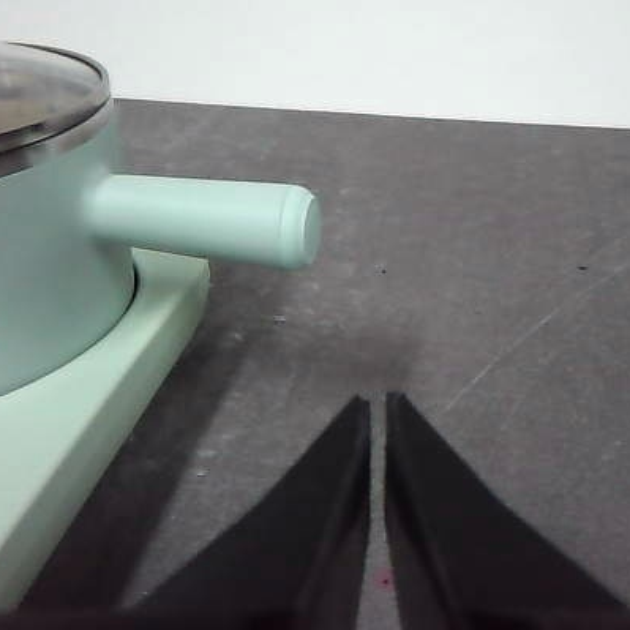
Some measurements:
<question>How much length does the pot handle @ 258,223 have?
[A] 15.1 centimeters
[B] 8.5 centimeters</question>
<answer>[B]</answer>
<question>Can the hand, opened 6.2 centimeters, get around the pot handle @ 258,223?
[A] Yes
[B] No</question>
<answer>[A]</answer>
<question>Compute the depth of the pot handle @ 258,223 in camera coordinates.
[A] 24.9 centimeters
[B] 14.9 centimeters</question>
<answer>[A]</answer>
